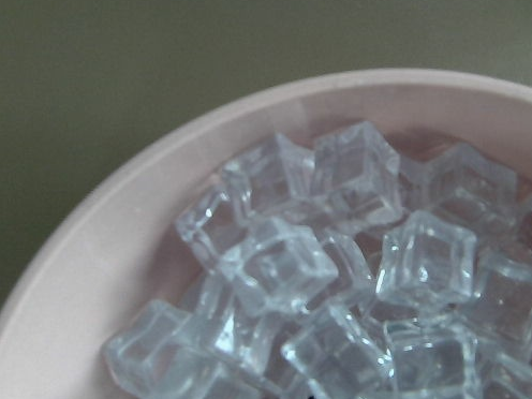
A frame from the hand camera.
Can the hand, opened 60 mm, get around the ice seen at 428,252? Yes.
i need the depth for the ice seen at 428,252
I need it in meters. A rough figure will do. The camera is 0.15 m from the ice seen at 428,252.
